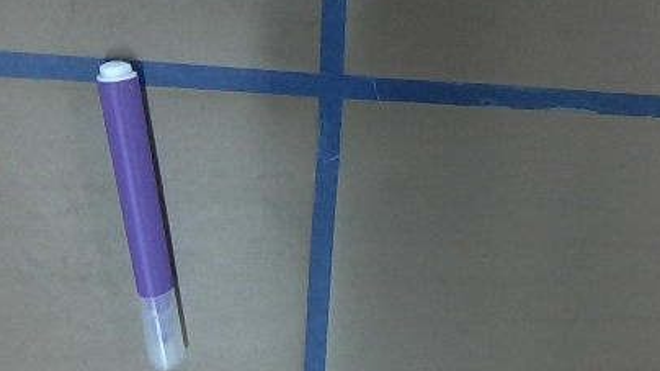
[INFO] the purple pen @ [116, 80] est. width: 0.6 in
[INFO] sensor-to-purple pen @ [116, 80] distance: 11.8 in
